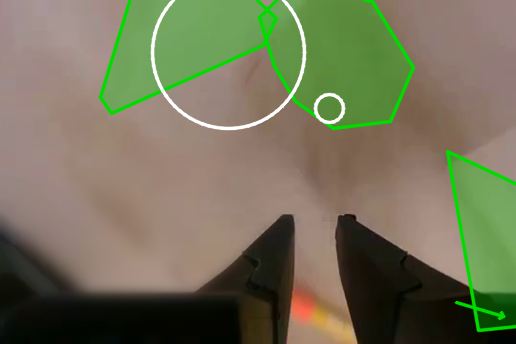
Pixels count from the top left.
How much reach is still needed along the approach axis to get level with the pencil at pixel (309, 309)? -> 1.0 inches.
